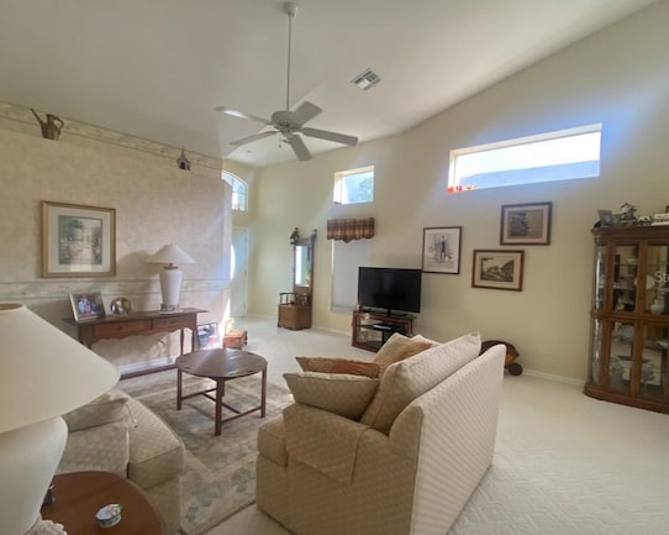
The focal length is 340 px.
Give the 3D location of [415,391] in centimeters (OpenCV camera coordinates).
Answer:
(35, 54, 148)

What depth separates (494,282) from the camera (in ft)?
15.0

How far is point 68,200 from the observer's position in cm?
350

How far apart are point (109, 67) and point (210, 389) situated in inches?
131

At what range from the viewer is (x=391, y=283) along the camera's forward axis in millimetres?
5240

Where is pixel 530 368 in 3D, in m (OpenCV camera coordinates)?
(2.46, 1.28, 4.31)

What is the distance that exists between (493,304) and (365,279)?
189 cm

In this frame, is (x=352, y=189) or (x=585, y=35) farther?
(x=352, y=189)

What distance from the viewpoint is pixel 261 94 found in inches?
162

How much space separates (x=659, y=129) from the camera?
11.8 feet

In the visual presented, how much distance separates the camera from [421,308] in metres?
5.24

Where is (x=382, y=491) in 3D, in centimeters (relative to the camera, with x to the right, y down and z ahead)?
(19, 89, 133)

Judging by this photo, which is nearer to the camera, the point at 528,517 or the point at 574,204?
the point at 528,517

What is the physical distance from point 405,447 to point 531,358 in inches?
148

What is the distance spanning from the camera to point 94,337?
3.33m

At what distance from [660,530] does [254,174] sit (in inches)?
302

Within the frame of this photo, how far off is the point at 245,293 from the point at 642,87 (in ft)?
23.2

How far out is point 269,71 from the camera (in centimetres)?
380

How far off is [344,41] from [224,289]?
11.5ft

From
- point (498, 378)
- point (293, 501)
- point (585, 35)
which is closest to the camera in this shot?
point (293, 501)

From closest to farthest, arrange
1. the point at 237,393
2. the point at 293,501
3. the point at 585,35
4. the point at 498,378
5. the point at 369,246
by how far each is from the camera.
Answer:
the point at 293,501, the point at 498,378, the point at 237,393, the point at 585,35, the point at 369,246

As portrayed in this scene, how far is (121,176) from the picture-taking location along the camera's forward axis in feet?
12.6

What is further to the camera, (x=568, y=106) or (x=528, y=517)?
(x=568, y=106)
